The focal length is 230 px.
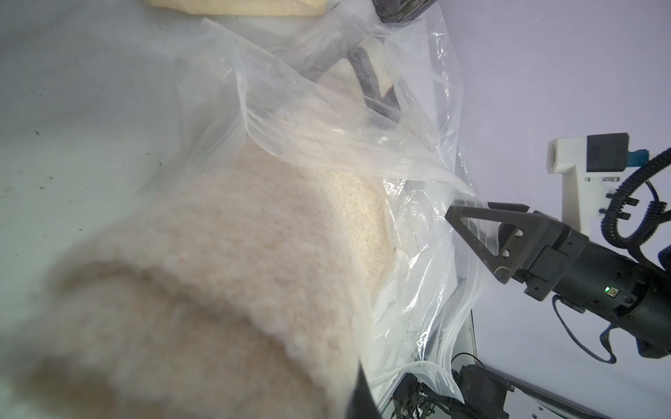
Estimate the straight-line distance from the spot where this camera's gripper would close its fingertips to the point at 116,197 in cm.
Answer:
19.5

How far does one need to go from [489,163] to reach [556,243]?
1.404ft

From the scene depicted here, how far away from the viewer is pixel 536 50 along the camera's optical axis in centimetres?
46.5

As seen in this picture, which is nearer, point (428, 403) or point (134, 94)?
point (134, 94)

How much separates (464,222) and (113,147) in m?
0.337

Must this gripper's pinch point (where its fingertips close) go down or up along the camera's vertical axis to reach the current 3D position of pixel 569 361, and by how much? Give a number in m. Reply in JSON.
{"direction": "down", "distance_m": 0.310}

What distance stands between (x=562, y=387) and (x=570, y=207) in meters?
0.678

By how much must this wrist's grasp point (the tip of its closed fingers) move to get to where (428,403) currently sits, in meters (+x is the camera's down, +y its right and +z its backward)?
(0.306, 0.185, -0.356)

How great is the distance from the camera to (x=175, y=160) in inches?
8.10

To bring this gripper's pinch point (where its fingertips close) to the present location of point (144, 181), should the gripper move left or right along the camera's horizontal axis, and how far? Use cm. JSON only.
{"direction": "left", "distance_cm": 15.4}

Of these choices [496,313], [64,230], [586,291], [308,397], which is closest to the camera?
[308,397]

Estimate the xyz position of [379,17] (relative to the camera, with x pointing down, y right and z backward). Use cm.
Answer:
(-30.3, 8.2, -40.1)

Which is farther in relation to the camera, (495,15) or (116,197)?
(495,15)

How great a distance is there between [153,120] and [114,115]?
2.4 centimetres

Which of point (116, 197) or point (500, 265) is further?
point (500, 265)

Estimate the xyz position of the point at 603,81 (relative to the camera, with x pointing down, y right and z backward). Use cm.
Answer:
(-20.8, 48.4, -41.7)

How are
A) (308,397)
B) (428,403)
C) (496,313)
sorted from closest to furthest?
(308,397) → (428,403) → (496,313)

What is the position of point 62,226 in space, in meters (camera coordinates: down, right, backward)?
(0.013, -0.186, -0.162)

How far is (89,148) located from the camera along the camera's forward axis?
0.562 ft

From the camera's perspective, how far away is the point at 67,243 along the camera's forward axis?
16.4cm

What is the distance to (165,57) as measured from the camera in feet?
0.665

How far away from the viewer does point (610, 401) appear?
1.780ft

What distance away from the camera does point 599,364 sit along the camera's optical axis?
1.760 ft

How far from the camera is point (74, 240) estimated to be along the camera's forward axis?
16.6cm

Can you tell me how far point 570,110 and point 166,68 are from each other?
66.3 centimetres

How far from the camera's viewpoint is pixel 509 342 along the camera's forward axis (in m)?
0.665

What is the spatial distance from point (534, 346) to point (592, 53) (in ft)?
2.107
